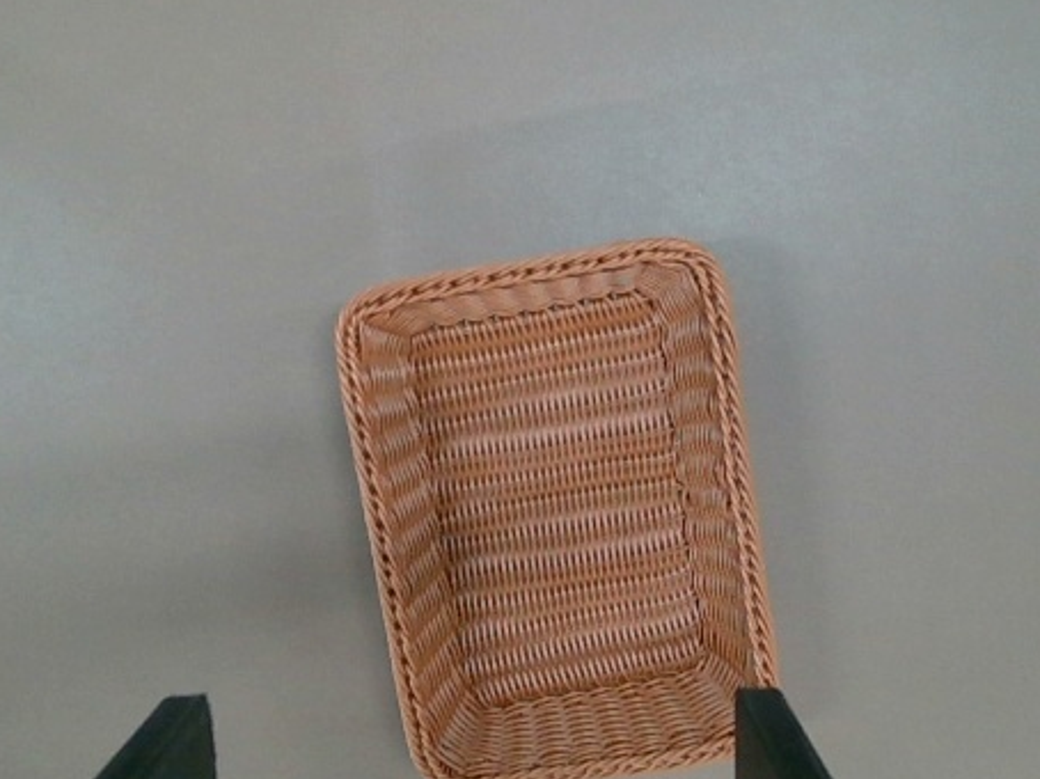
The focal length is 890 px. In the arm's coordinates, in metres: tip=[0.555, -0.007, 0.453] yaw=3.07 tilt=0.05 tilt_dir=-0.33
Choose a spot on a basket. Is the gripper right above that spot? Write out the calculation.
Basket: at (546, 408)
Going straight down, the gripper lands at: (546, 404)
Error right in the image ≈ 0.000 m
Error up in the image ≈ -0.003 m
Image right, in the arm's axes = (cos(yaw), sin(yaw)) = (cos(3.07), sin(3.07)) = (-0.997, 0.072)
Image up, in the arm's axes = (-sin(yaw), cos(yaw)) = (-0.072, -0.997)
Move = error right × image right + error up × image up = 0.000 × (-0.997, 0.072) + (-0.003) × (-0.072, -0.997) = (0.000, 0.003) m
Goal = tip + move = (0.555, -0.007) + (0.000, 0.003) = (0.555, -0.004) m
Length of the move = √(0.000² + 0.003²) = 0.003 m
Lined up (within 0.02 m)? 0.003 < 0.02, so yes
